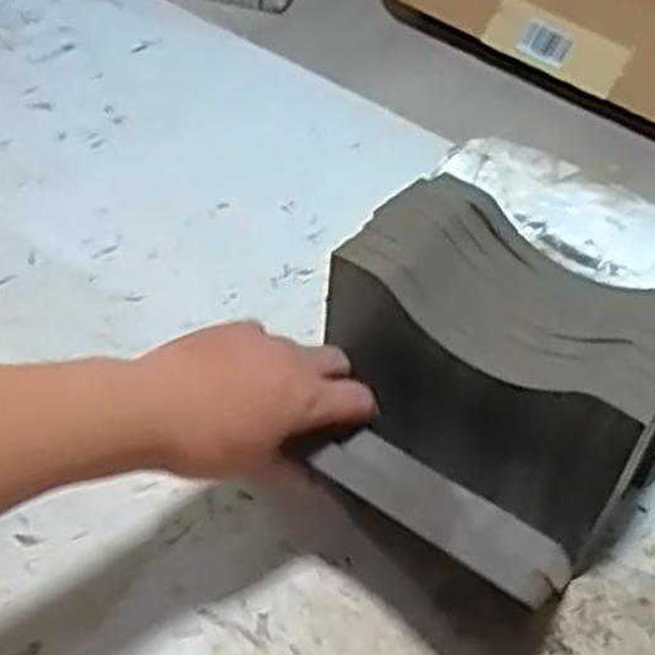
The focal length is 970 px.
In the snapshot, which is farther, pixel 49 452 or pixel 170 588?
pixel 170 588

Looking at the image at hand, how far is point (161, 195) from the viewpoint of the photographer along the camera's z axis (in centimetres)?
82.1

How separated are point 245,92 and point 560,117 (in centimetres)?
32.0

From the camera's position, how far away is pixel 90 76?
37.15 inches

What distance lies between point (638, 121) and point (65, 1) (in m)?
0.59

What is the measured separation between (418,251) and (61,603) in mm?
281

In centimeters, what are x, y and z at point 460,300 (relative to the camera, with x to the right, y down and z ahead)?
(7.3, -1.4, 53.1)

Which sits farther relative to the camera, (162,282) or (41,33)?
(41,33)

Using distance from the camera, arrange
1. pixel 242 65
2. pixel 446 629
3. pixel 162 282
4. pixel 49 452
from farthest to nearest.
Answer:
pixel 242 65 → pixel 162 282 → pixel 446 629 → pixel 49 452

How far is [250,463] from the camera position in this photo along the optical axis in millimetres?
444

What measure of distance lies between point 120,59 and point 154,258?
11.71 inches

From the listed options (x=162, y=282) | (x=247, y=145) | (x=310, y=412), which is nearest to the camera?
(x=310, y=412)

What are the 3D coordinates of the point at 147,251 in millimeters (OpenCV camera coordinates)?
(-140, -58, 772)

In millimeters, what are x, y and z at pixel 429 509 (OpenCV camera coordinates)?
(49, 87, 457)

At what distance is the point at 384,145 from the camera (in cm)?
87.6

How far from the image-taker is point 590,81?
3.061 feet

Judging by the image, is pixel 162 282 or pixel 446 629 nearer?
pixel 446 629

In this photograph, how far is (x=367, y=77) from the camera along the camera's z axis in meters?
1.08

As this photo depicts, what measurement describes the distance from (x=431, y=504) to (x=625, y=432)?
107 millimetres

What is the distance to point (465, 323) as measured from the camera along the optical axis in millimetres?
526

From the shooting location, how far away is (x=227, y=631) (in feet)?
1.74

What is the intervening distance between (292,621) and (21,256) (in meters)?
0.37

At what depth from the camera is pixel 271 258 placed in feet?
2.54
